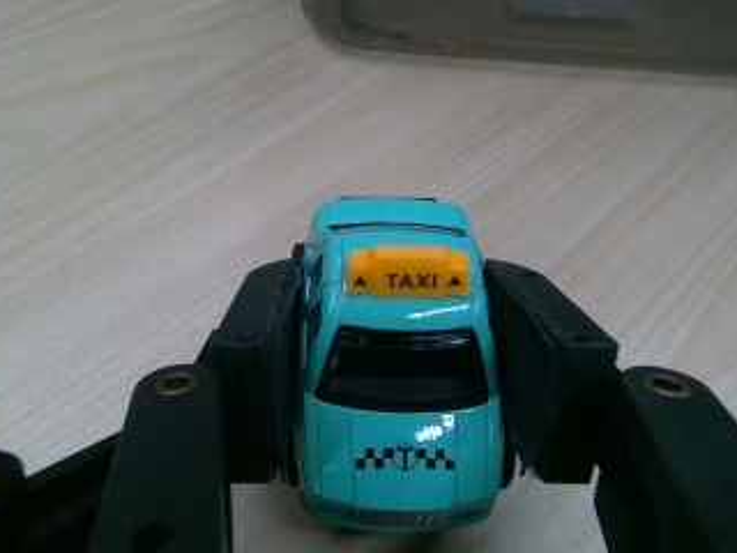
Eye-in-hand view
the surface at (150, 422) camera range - 6 centimeters
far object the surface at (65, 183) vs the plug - no plug in view
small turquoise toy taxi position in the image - (397, 381)
